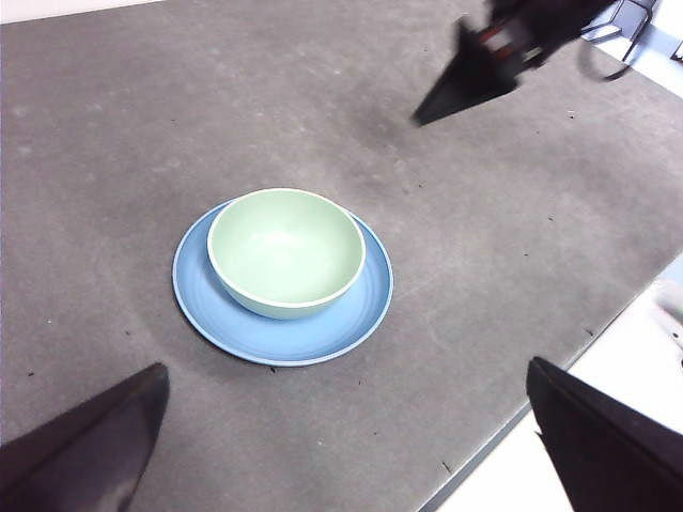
- how far the spot at (319, 350) from the spot at (407, 289)
Give it in millimetres.
- 120 millimeters
- how far the spot at (186, 137) from the spot at (276, 384)
Give it in millimetres.
- 331 millimeters
- how far the spot at (71, 358) from the spot at (399, 378)
Give it in millimetres.
- 267 millimeters
- The spot at (407, 289) — depth (millimetres)?
- 488 millimeters
- What distance separates the spot at (71, 358) from the camera (millimetres)?
- 387 millimeters
- How far into the scene is the spot at (399, 378), counting from the camera (millimetres)?
- 423 millimeters
- Under 200 millimeters from the camera, the spot at (276, 384)?
- no
- The spot at (417, 223) or the spot at (319, 350), which one's closer?
- the spot at (319, 350)
